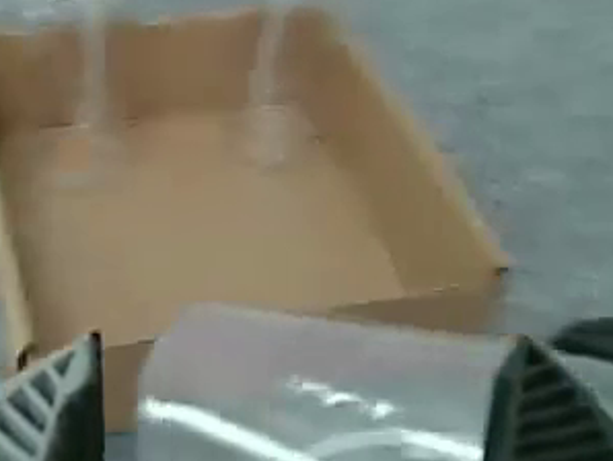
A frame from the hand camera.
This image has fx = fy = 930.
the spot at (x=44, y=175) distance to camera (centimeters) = 45
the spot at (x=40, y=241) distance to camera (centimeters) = 42
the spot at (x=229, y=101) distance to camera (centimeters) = 50
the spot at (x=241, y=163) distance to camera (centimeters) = 48
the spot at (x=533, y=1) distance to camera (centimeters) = 57
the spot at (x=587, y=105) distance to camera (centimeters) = 53
